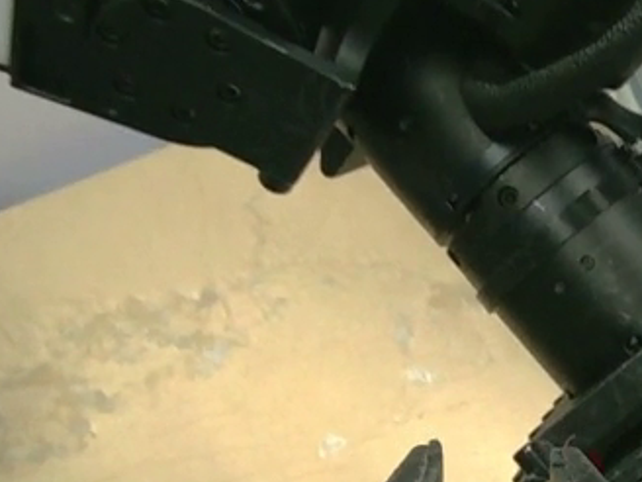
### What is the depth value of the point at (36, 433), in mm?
550 mm or so.

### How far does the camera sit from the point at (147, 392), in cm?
The camera is 56 cm from the point at (147, 392).

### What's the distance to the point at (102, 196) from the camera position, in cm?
The depth is 71 cm.

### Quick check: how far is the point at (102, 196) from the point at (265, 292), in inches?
The distance is about 7 in.

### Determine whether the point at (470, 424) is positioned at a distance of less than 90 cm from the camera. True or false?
True.

